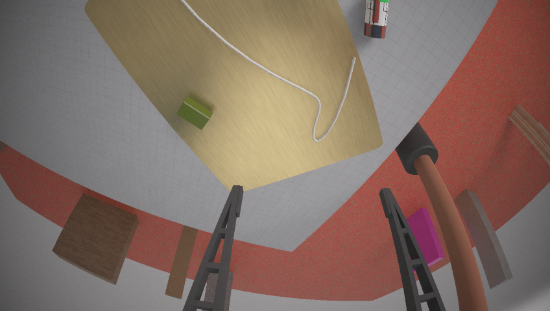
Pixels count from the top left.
Depth estimate for the block at <194, 113>, please. Roughly is fine.
Answer: 393 mm
How far from the camera would you say the surface at <17, 131> is? Roughly is fine.
Answer: 459 mm
I'm trying to figure out if the battery at <375, 18> or the surface at <164, 70> is closer to the camera. Which?
Answer: the battery at <375, 18>
Distance of the surface at <137, 89> from the lens? Roughly is fine.
Answer: 384 mm
The surface at <303, 90> closer than 300 mm to the lens? (Y/N)
Answer: N
What's the camera depth reading for the surface at <382, 238>? Roughly is fine.
Answer: 2447 mm
Distance of the surface at <261, 185> from the lens? Roughly is fine.
Answer: 548 mm
